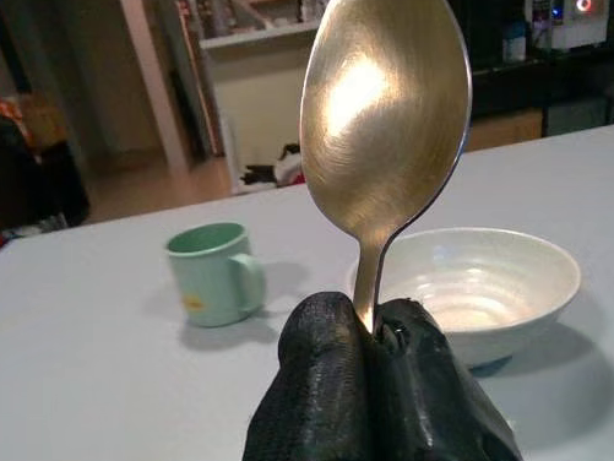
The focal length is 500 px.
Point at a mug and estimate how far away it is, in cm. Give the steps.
Pixel: (215, 274)
Endpoints: (178, 287), (258, 261)
Span in the image = √((258 − 178)² + (287 − 261)²) = 84 px
Physical span ≈ 7.4 cm
Depth = focal length × physical span / span in the image = 500 × 7.4 / 84 = 44.0 cm
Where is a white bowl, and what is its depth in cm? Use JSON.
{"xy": [479, 287], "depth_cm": 38.8}
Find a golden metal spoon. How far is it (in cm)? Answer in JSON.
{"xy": [382, 93], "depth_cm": 11.5}
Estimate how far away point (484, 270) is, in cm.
39.2
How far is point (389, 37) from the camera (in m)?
0.115
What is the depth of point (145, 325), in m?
0.478
